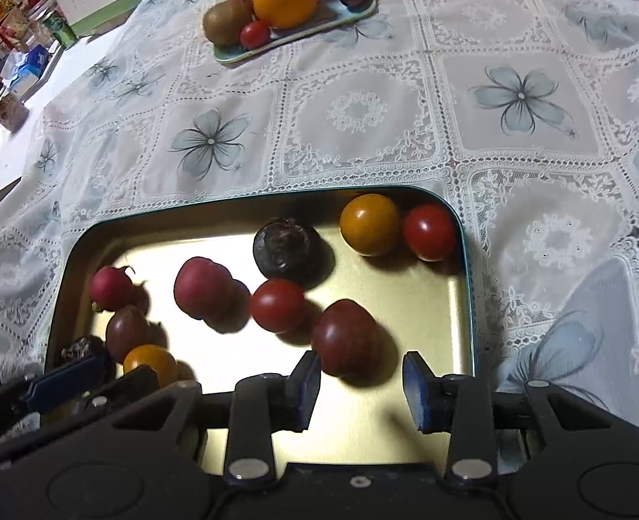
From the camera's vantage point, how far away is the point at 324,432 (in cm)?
20.8

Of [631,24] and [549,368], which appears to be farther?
[631,24]

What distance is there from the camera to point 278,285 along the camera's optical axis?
22.3 cm

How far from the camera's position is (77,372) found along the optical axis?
0.178m

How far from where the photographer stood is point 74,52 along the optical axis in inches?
32.63

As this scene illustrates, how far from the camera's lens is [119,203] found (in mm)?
313

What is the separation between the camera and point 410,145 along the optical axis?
265mm

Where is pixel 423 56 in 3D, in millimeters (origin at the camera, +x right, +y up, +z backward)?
(88, 182, -295)

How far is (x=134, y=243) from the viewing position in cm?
30.3

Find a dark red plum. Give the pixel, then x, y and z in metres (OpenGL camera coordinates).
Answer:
(346,336), at (0.014, -0.040, -0.196)

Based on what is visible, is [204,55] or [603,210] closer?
[603,210]

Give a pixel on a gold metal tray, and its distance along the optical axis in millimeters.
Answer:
(404,340), 218 millimeters

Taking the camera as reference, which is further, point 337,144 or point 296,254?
point 337,144

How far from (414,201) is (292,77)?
195 millimetres

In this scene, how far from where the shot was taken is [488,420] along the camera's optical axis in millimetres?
68

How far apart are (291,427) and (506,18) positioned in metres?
0.402

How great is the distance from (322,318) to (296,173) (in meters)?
0.126

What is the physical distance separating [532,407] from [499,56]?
1.041 feet

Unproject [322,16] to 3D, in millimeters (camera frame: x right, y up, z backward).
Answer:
(-4, 278, -371)
